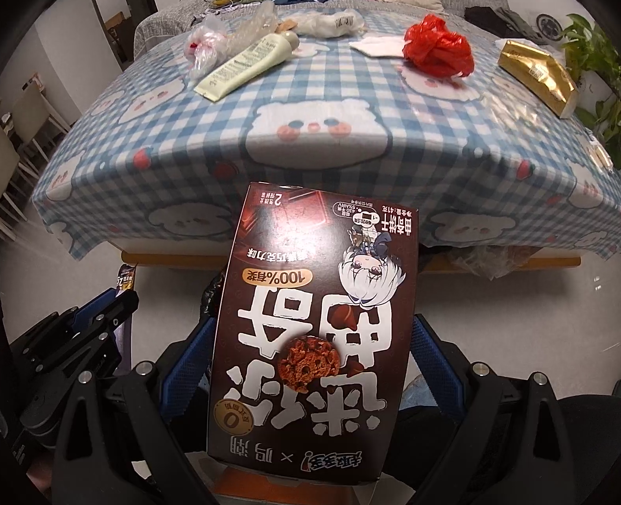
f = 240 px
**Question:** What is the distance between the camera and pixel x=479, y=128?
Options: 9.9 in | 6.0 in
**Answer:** 6.0 in

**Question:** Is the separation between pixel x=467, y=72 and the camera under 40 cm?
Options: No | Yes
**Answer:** Yes

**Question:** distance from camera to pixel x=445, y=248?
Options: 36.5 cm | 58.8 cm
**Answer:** 36.5 cm

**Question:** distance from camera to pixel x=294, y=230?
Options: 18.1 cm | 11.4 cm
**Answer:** 11.4 cm

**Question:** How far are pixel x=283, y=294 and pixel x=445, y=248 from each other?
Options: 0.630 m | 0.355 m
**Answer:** 0.355 m

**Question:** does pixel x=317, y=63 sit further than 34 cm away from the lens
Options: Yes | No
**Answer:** No

